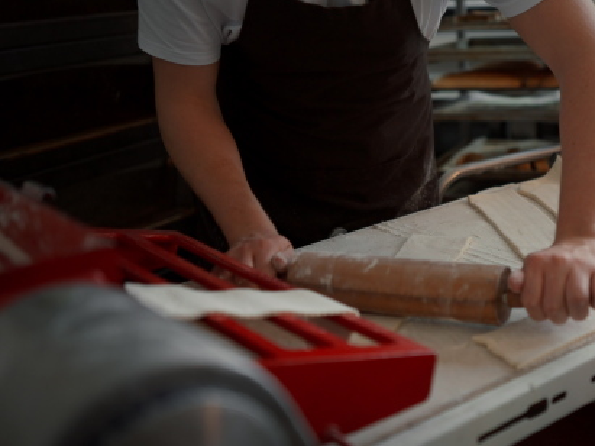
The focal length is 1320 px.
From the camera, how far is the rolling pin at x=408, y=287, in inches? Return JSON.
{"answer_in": 60.0}

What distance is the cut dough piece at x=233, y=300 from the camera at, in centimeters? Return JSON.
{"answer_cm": 137.6}

